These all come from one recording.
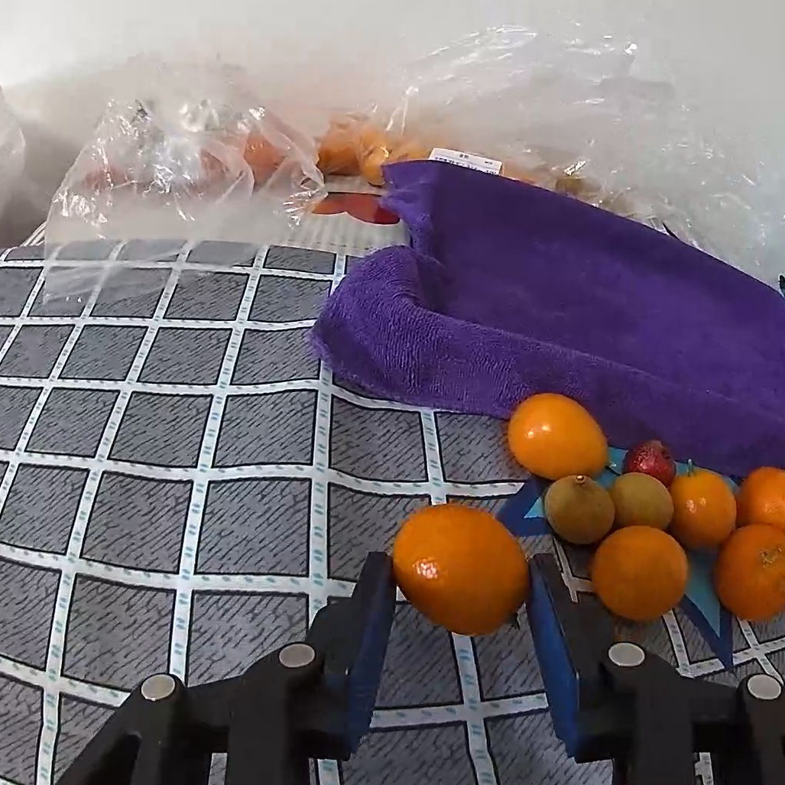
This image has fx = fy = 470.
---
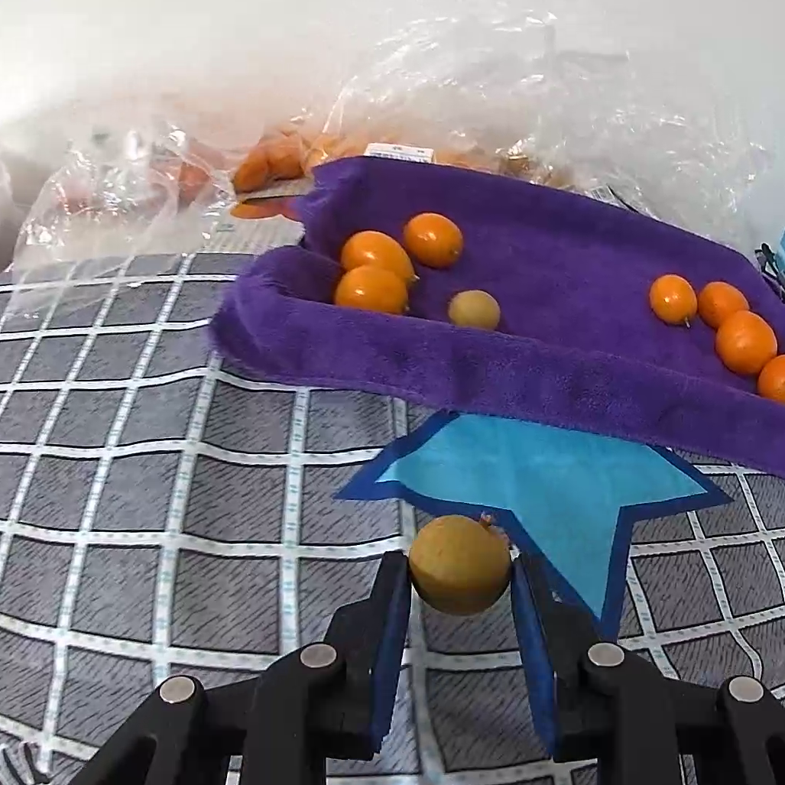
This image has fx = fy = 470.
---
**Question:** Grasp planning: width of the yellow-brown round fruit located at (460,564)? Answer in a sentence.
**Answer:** The estimated width of the yellow-brown round fruit located at (460,564) is 0.025m.

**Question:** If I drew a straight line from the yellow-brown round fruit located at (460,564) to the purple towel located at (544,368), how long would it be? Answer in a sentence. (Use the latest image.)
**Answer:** The distance separating the yellow-brown round fruit located at (460,564) and the purple towel located at (544,368) is roughly 0.104m.

